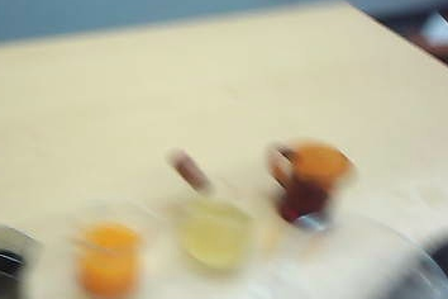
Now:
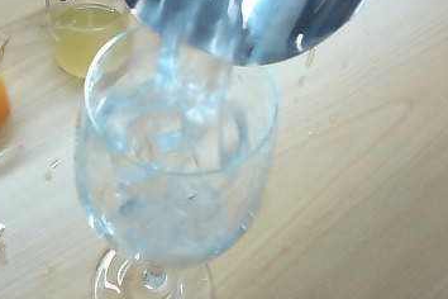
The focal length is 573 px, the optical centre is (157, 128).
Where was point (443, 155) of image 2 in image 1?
out of view
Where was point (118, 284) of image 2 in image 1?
out of view
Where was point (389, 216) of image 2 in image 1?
out of view
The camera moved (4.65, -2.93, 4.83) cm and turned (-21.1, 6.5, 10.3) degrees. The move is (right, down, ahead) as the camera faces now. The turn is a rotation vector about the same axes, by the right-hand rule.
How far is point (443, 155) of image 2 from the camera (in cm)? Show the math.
In image 1: out of view, so can't triangulate
Depth by eye ≈ 41.9 cm
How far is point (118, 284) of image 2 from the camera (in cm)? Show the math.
In image 1: out of view, so can't triangulate
Depth by eye ≈ 35.1 cm
